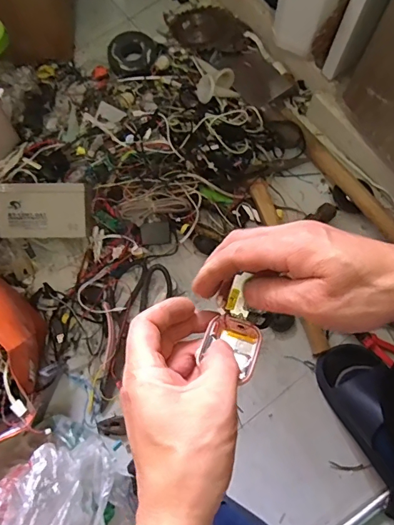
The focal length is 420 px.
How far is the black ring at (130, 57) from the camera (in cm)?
86.1
